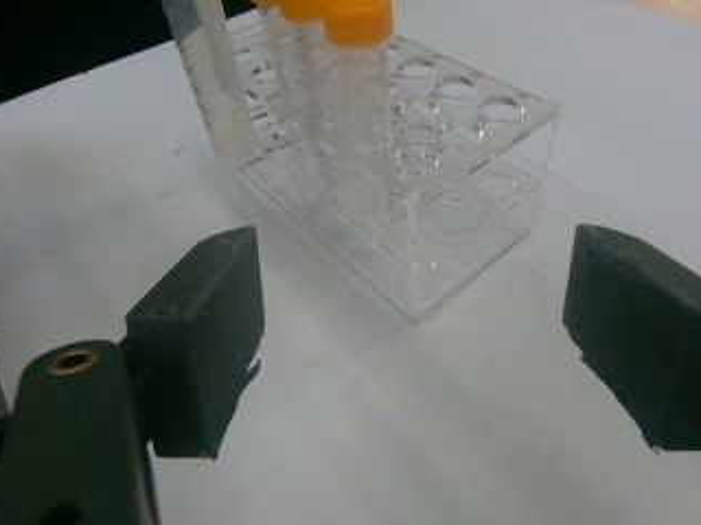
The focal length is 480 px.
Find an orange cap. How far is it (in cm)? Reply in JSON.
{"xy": [362, 27], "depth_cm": 13.8}
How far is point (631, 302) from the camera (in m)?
0.08
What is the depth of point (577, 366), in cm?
19.1
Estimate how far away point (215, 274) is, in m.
0.08
